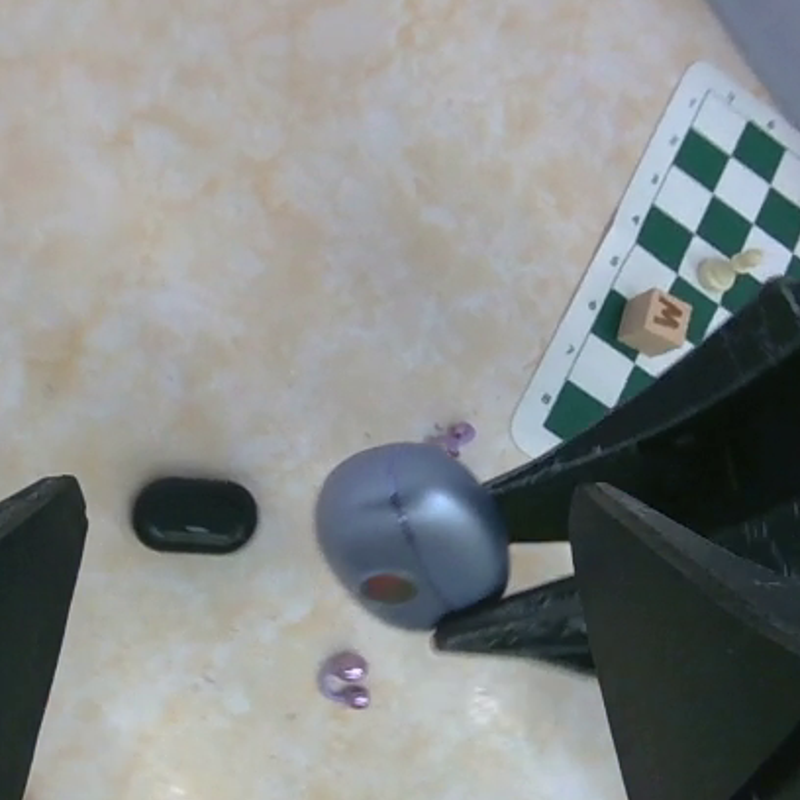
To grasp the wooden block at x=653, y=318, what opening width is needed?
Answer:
3.8 cm.
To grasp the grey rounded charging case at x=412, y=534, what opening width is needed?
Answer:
4.5 cm.
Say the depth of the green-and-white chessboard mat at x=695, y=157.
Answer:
59.6 cm.
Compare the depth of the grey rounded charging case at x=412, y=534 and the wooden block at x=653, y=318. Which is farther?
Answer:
The wooden block.
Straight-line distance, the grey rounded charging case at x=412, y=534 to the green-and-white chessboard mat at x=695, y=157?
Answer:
49.8 cm.
